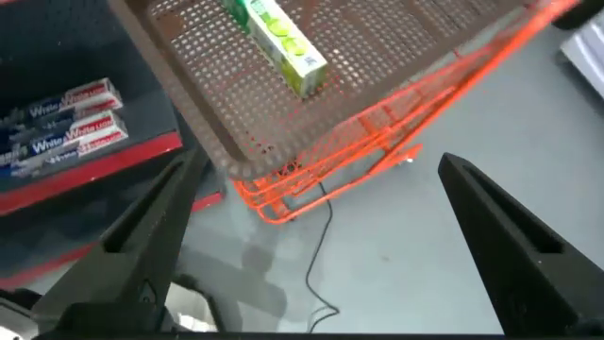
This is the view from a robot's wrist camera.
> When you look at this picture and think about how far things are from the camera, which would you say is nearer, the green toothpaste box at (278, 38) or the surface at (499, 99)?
The green toothpaste box at (278, 38)
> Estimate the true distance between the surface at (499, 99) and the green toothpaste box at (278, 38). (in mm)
1352 millimeters
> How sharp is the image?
Slightly blurry
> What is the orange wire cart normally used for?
Carrying shopping items
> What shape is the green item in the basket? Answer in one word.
Rectangular
